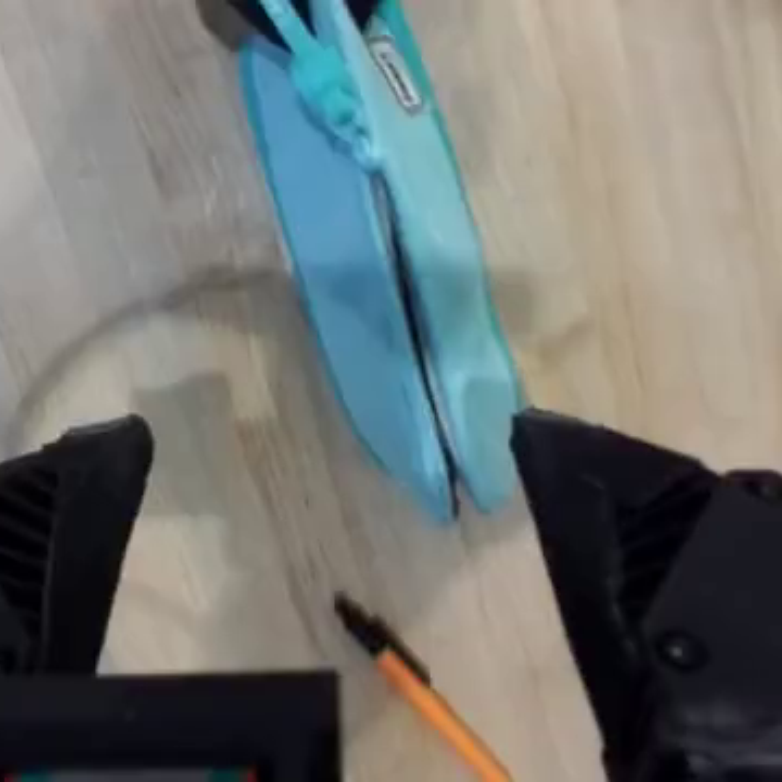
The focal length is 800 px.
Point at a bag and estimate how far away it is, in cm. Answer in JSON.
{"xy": [381, 283], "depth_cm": 29.1}
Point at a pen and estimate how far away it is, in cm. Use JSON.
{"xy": [415, 685], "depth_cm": 40.3}
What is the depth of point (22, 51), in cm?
35.0
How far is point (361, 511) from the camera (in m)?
0.395
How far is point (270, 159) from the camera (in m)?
0.337
